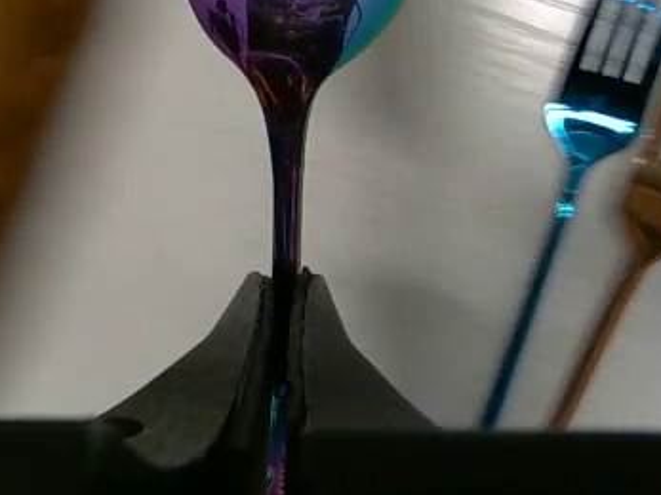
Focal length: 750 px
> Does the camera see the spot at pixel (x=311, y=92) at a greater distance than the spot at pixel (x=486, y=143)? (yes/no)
No.
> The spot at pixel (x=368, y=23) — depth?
121 mm.
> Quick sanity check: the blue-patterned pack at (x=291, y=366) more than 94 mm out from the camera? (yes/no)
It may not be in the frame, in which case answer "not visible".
not visible
